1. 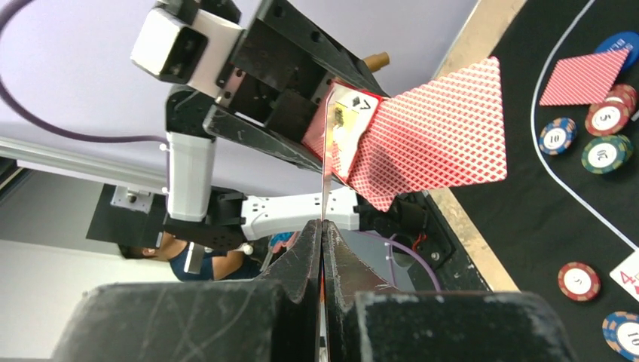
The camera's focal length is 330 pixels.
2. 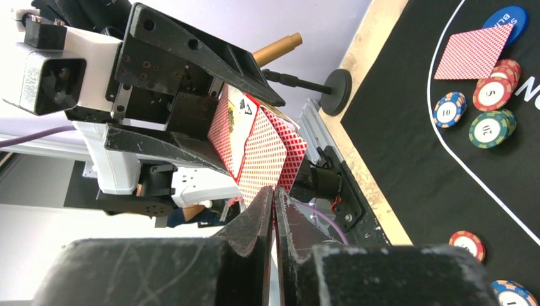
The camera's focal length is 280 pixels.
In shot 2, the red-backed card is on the right.
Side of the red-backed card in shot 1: right.
